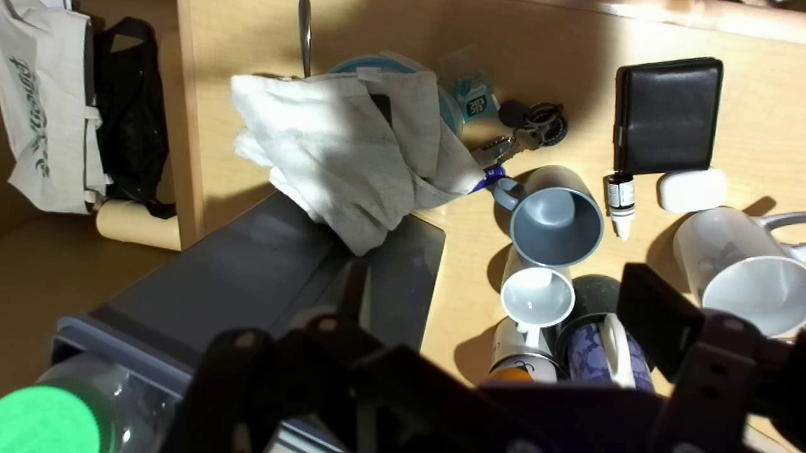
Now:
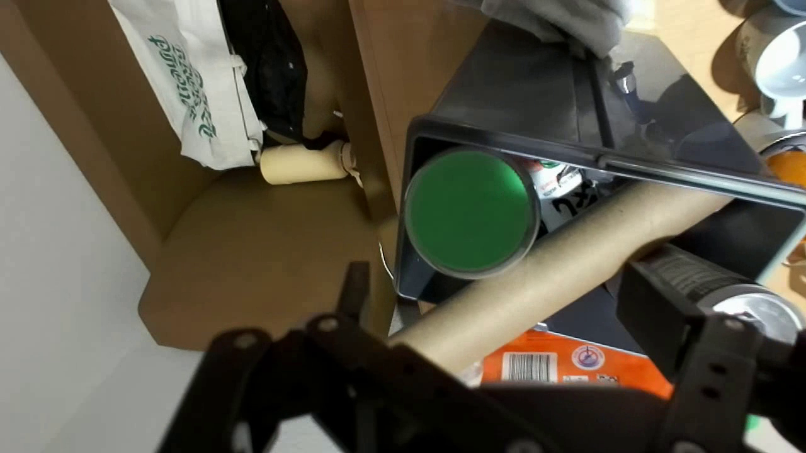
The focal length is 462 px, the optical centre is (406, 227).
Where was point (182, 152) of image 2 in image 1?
[10, 180]
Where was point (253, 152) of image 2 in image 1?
[88, 203]
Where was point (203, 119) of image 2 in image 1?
[43, 155]
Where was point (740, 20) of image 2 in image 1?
[510, 240]
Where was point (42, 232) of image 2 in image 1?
out of view
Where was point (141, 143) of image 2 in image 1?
out of view
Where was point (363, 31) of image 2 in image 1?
[194, 143]
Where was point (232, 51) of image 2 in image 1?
[90, 102]
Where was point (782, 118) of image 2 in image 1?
[524, 334]
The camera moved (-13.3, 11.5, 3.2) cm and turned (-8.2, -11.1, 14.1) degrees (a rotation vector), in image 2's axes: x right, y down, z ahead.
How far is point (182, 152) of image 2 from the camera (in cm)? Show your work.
Match in image 1: (10, 180)
Lens distortion: small
Corrected for the turn = (10, 180) rotated by (8.2, 11.1, -14.1) degrees = (134, 200)
Shift in x = 134 - 182 = -48 px
Pixels from centre = 134 - 406 = -272 px
Depth = (focal length · move right - pixels from centre · move ahead) / shift = (462 · (-13.3) - (-272) · 3.2) / (-48) = (-6144.6 - (-870.4)) / (-48) = -5274.2 / (-48) = 109.9 cm
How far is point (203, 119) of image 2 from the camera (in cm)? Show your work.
Match in image 1: (43, 155)
Lens distortion: small
Corrected for the turn = (43, 155) rotated by (8.2, 11.1, -14.1) degrees = (151, 171)
Shift in x = 151 - 203 = -52 px
Pixels from centre = 151 - 406 = -255 px
Depth = (focal length · move right - pixels from centre · move ahead) / shift = (462 · (-13.3) - (-255) · 3.2) / (-52) = (-6144.6 - (-816)) / (-52) = -5328.6 / (-52) = 102.5 cm
